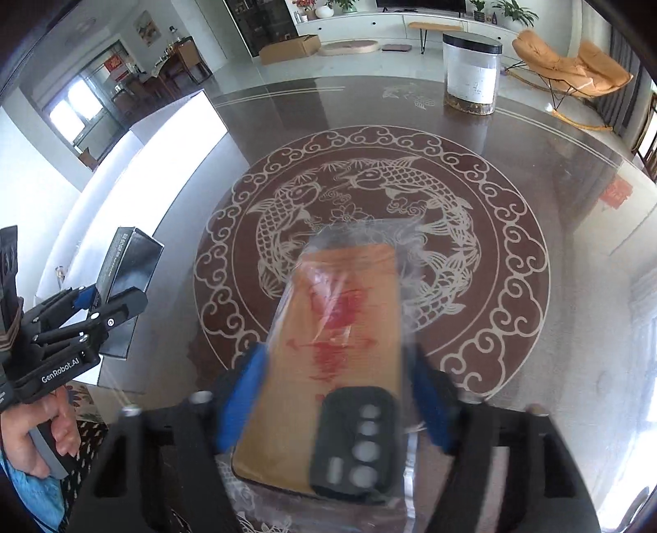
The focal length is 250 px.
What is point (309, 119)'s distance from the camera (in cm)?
32.0

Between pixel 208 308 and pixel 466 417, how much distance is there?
0.232 metres

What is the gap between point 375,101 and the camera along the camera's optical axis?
30.9cm

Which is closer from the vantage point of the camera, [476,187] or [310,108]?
[476,187]

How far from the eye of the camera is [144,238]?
0.147 m

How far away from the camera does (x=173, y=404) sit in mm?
195

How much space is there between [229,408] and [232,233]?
0.722ft

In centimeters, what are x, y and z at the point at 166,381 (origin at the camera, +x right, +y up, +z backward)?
(-17.2, -10.4, -20.7)

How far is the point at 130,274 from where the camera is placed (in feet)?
0.461

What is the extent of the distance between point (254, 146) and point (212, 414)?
35.7 centimetres

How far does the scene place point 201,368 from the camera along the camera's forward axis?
20.4 centimetres

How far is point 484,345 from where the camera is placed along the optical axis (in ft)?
0.521

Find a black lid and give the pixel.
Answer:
(472,44)

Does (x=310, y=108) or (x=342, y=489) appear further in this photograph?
(x=310, y=108)

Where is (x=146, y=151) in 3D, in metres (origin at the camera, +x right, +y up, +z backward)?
(-0.259, 0.181, -0.244)

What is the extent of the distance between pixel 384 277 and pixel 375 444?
0.092 m

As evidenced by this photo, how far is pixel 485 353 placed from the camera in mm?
156

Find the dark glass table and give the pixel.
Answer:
[575, 205]

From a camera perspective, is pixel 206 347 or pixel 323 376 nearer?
pixel 323 376

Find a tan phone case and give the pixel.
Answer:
[341, 312]
